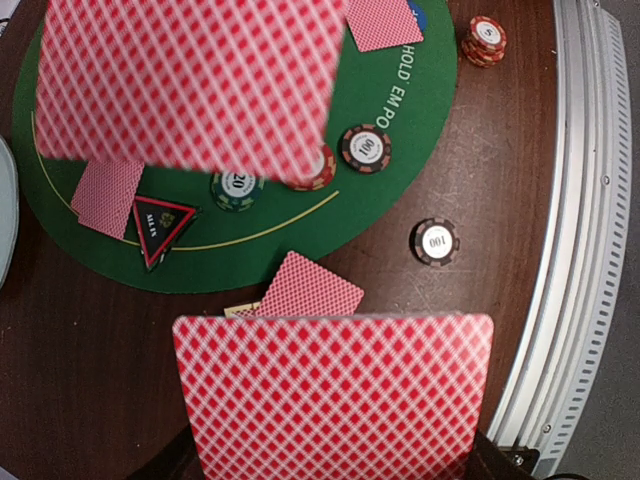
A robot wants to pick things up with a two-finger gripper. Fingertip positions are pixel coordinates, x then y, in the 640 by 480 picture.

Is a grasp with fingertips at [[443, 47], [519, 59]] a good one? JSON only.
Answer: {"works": true}

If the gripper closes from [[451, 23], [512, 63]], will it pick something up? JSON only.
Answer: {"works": true}

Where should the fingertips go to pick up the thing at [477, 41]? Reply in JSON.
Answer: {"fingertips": [[455, 22], [507, 67]]}

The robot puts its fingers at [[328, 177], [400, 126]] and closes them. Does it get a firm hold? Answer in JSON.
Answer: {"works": false, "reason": "blocked"}

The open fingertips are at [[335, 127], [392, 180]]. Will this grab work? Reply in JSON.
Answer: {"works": true}

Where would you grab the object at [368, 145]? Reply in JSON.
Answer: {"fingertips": [[331, 130], [399, 171]]}

